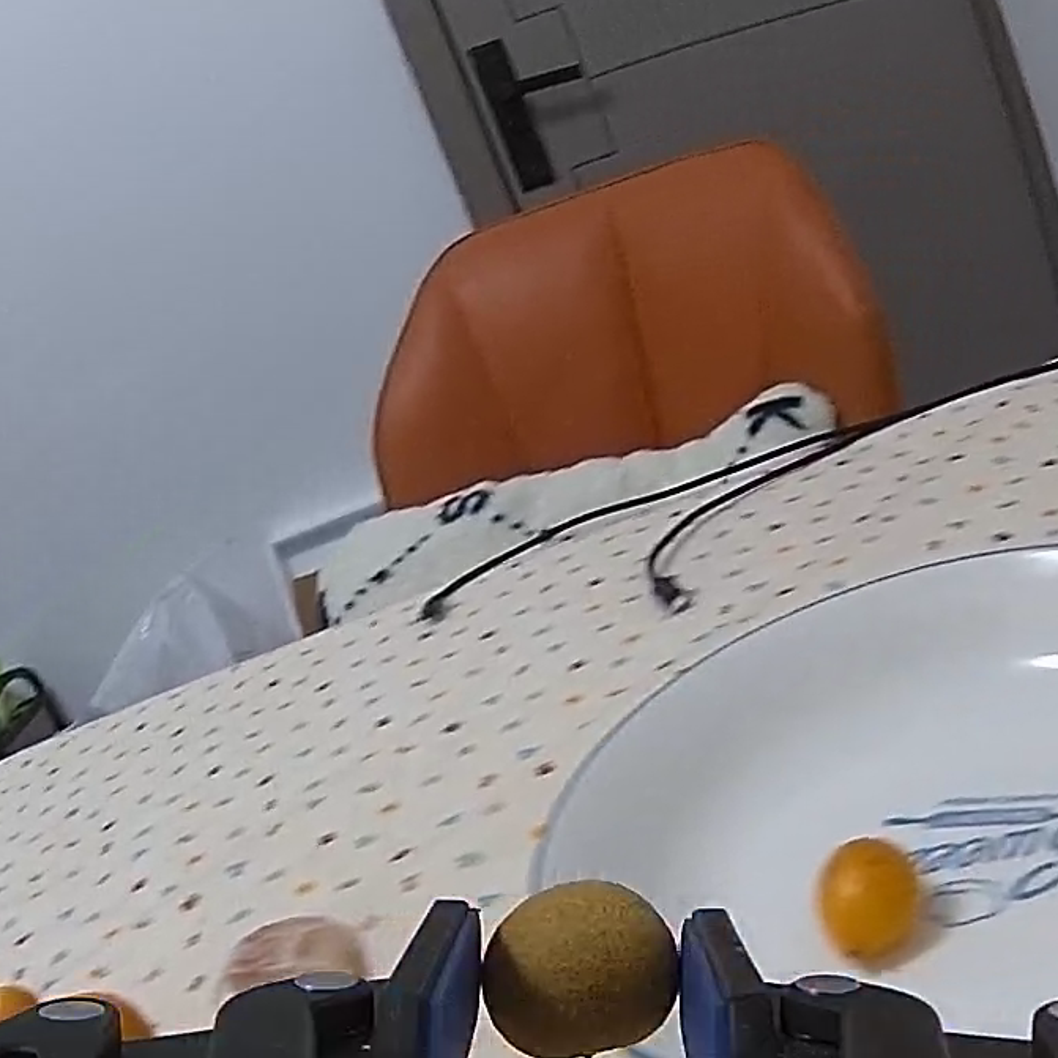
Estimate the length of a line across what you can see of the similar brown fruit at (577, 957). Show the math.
Actual size ≈ 2.0 cm
Edges: (563, 886), (597, 1054)
Size in pixels = √((597 - 563)² + (1054 - 886)²) = 171 px
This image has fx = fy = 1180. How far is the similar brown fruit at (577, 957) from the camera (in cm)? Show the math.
Distance = focal length · actual size / size in pixels = 1180 · 2.0 / 171 = 13.8 cm
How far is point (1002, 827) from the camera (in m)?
0.279
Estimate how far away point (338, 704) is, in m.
0.532
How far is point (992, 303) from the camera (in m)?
1.728
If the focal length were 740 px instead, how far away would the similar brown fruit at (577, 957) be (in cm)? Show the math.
Distance = focal length · actual size / size in pixels = 740 · 2.0 / 171 = 8.7 cm
